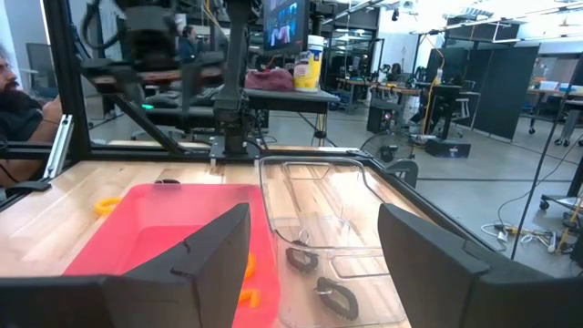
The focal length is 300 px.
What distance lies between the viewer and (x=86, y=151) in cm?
68.5

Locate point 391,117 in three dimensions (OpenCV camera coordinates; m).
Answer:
(1.513, -0.701, 4.322)

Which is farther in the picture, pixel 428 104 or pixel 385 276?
pixel 428 104

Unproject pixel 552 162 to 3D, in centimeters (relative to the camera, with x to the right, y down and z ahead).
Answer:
(347.9, -4.0, 382.9)

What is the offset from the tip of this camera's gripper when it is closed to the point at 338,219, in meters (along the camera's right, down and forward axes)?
(0.077, 0.075, 0.409)

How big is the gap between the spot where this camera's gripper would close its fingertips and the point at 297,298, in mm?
266

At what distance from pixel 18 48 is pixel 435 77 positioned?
202.68 inches

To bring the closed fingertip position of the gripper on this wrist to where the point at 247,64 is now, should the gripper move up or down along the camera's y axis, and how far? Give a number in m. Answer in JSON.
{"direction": "up", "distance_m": 0.269}

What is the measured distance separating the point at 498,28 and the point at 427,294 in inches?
231.94

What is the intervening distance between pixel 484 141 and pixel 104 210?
585.3cm

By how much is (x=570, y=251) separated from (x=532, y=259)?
361 millimetres

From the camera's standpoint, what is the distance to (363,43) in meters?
5.06

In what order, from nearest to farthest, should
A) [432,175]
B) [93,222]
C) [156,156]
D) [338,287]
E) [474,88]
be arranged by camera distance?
[338,287], [93,222], [156,156], [432,175], [474,88]

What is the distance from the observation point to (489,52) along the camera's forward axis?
467.3cm

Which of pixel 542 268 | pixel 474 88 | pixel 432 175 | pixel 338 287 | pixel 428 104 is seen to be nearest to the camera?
pixel 338 287

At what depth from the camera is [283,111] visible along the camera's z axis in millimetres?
1068

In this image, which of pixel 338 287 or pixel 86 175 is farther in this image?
pixel 86 175

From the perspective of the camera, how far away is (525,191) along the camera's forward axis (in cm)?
295.3

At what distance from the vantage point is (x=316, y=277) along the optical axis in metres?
0.38

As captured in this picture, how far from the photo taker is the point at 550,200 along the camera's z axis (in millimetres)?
2788

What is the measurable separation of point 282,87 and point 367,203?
2.180 feet

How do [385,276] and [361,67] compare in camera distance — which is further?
[361,67]

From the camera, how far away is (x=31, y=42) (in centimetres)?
343.1

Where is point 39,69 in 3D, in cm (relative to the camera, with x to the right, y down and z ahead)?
(-290.7, -112.2, 340.0)

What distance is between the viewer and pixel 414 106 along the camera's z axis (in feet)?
14.52

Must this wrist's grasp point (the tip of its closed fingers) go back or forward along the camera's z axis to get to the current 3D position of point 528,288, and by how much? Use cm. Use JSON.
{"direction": "back", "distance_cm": 6.1}

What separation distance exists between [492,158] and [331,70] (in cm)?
288.7
